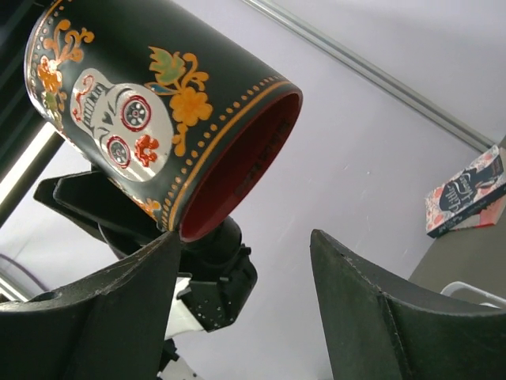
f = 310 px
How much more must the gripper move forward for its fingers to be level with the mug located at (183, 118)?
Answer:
~1.0 inches.
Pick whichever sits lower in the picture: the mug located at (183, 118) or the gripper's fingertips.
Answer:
The gripper's fingertips.
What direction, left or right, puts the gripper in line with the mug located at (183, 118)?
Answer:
Left.
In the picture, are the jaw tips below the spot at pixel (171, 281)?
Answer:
No.
